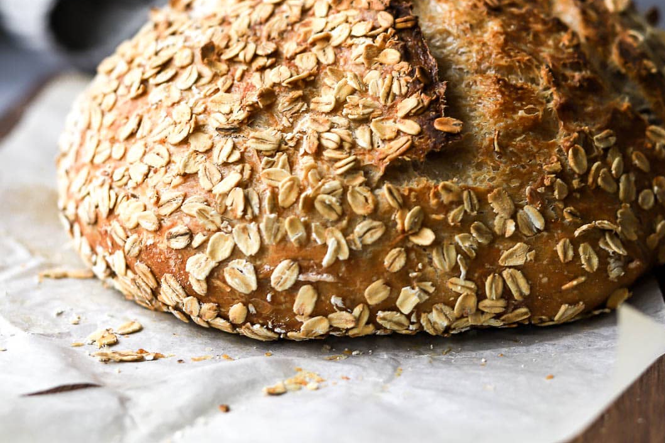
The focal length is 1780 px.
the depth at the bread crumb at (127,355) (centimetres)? Roughly 56.1 cm from the viewpoint.
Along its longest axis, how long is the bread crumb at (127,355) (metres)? 0.024 m end to end.
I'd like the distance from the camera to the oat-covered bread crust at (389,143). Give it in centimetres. It's about 56.0 cm away.
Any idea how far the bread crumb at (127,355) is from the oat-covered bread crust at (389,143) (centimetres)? I'd say 10.6 cm.
